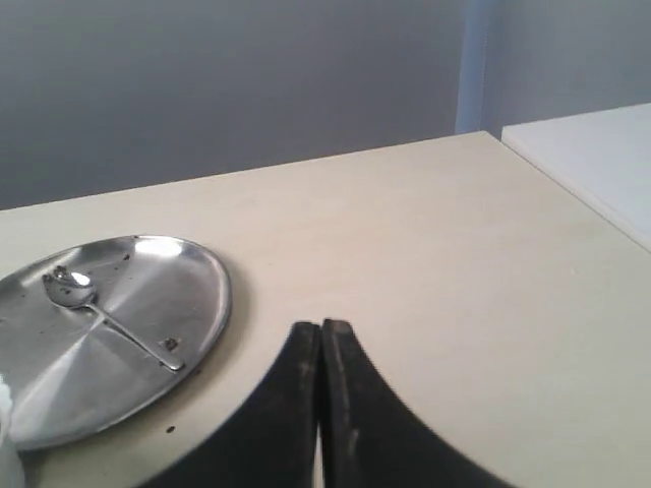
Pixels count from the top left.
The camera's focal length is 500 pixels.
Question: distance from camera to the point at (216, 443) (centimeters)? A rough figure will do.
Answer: The camera is 7 centimeters from the point at (216, 443).

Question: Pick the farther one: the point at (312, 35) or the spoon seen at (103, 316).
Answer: The point at (312, 35) sits farther back.

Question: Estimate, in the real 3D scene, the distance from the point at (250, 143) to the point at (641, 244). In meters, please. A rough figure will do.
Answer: roughly 0.67 meters

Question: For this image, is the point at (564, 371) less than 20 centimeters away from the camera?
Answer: No.

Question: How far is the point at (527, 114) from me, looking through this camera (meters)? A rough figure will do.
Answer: Roughly 0.97 meters from the viewpoint.

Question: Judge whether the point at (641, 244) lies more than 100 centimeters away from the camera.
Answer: No.

